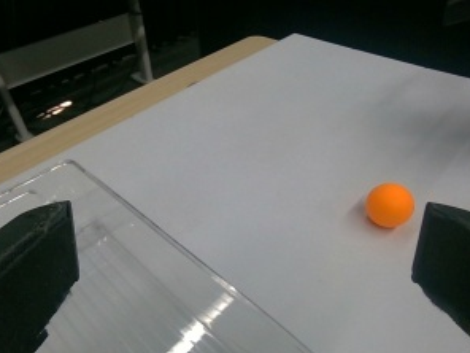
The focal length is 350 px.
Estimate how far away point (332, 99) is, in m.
0.501
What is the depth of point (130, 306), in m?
0.278
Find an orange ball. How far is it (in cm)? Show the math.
Position in the image: (391, 204)
Edge pixels: (389, 183), (389, 226)
Size in the image = 226 - 183 = 43 px
Real size ≈ 3.9 cm
Distance = focal length · real size / size in the image = 350 · 3.9 / 43 = 31.7 cm
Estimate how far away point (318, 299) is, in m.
0.277
